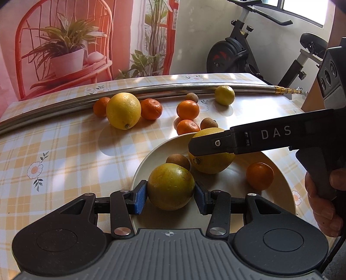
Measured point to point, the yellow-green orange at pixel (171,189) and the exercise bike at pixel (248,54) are 1.209 m apart.
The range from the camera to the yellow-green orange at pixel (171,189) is 0.124 m.
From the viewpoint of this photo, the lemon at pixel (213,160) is 0.169 m away.
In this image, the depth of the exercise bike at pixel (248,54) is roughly 0.927 m.
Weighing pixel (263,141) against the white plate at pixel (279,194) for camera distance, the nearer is pixel (263,141).
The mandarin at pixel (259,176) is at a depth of 0.171 m.
